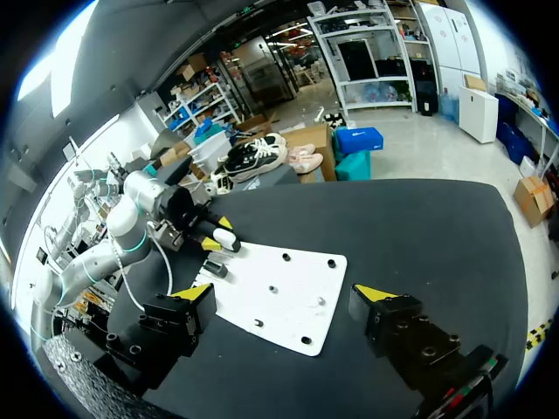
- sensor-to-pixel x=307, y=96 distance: 4.1 m
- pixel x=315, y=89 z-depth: 4.3 m
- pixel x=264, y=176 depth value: 0.8 m
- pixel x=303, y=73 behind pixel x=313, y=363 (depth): 4.3 m
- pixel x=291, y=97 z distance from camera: 4.3 m
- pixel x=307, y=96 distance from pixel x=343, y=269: 5.1 m
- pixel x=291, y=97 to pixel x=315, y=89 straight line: 0.8 m
